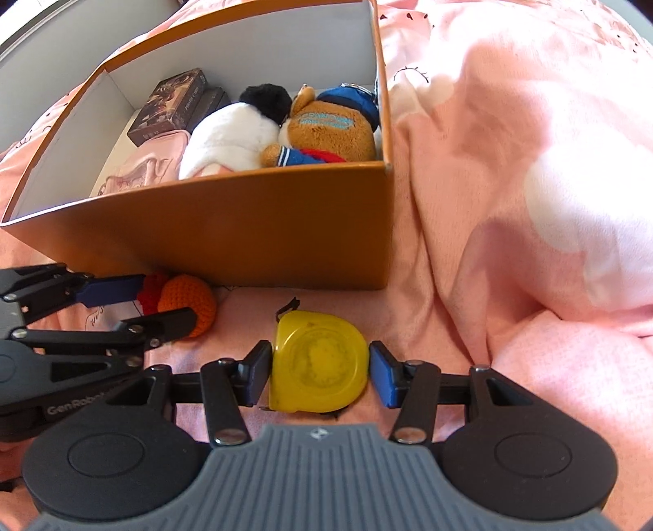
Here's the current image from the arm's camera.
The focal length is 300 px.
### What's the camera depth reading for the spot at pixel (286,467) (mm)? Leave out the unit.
47

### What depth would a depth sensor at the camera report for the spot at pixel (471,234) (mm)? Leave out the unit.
137

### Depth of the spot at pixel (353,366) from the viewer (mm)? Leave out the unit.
129

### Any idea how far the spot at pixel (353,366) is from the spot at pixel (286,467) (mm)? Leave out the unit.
85

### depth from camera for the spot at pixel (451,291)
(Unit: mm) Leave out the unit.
151

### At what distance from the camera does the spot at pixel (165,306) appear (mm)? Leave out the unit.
171

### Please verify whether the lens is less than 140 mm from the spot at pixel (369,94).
No.

